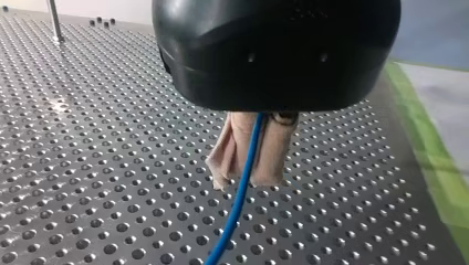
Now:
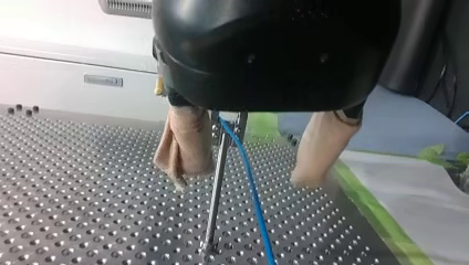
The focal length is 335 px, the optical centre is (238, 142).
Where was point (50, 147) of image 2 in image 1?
[120, 55]
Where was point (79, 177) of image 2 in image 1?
[136, 79]
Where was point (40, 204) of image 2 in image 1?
[102, 98]
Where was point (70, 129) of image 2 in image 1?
[138, 39]
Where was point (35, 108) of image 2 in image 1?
[112, 21]
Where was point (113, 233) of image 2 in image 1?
[154, 124]
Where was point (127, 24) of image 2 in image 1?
out of view
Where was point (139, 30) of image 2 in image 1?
out of view
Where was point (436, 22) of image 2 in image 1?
out of view
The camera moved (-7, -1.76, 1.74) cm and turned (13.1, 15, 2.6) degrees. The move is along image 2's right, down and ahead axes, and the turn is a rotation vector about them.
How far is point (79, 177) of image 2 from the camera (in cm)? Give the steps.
Same point in image 1: (136, 79)
Lens distortion: small
With the camera's turn undone = (136, 79) rotated by (-13.1, -15, -2.6) degrees = (30, 161)
Disparity in x = 30 - 79 = -49 px
Pixels from centre = 30 - 238 = -208 px
Depth = (focal length * move right - pixels from centre * move ahead) / disparity = (335 * (-7) - (-208) * 1.74) / (-49) = (-2345 - (-361.92)) / (-49) = -1983.08 / (-49) = 40.5 cm
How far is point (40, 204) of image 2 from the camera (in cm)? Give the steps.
Same point in image 1: (102, 98)
Lens distortion: small
With the camera's turn undone = (102, 98) rotated by (-13.1, -15, -2.6) degrees = (-16, 184)
Disparity in x = -16 - 40 = -56 px
Pixels from centre = -16 - 238 = -254 px
Depth = (focal length * move right - pixels from centre * move ahead) / disparity = (335 * (-7) - (-254) * 1.74) / (-56) = (-2345 - (-441.96)) / (-56) = -1903.04 / (-56) = 34.0 cm
